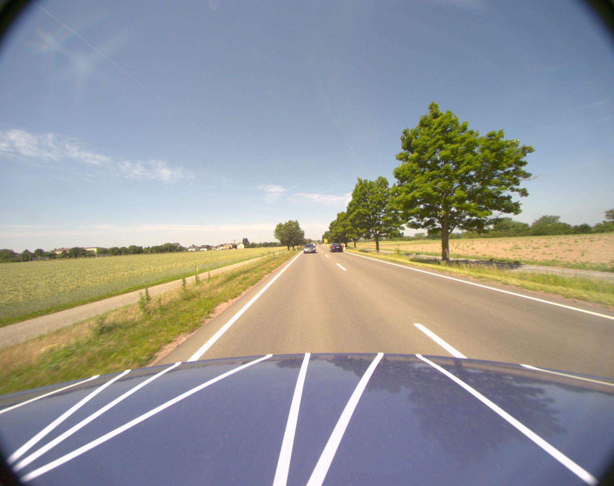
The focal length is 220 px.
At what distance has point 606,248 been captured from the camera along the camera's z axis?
83.2 ft

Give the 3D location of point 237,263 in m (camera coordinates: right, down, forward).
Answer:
(-10.71, 2.65, 32.43)

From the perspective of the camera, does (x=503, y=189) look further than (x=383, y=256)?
No

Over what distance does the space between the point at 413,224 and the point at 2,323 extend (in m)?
21.7

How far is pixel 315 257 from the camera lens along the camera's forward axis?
24828mm

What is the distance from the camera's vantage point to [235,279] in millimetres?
11455

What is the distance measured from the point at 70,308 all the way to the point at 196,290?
6963 mm

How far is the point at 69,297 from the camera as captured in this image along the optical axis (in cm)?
1119

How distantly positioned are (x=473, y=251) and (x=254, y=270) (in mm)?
33134

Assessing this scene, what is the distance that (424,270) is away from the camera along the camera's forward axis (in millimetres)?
11732

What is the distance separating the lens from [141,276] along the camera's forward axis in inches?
633

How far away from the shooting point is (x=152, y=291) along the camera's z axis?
14.1 meters

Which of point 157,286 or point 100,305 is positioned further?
point 157,286

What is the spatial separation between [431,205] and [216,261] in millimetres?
25076

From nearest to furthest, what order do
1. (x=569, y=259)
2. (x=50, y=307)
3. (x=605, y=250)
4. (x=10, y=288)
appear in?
(x=50, y=307) → (x=10, y=288) → (x=569, y=259) → (x=605, y=250)

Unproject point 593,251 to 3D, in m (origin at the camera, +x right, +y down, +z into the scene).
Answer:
(30.78, 0.69, 23.27)

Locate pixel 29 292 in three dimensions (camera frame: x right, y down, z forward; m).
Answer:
(-14.66, 2.45, 11.36)

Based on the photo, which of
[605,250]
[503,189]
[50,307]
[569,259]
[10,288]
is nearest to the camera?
[50,307]

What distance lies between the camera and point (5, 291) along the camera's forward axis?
457 inches

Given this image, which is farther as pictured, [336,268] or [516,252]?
[516,252]

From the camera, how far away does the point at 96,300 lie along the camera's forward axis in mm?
11523

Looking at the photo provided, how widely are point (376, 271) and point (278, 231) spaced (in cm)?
4272

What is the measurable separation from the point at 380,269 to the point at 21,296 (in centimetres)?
1848
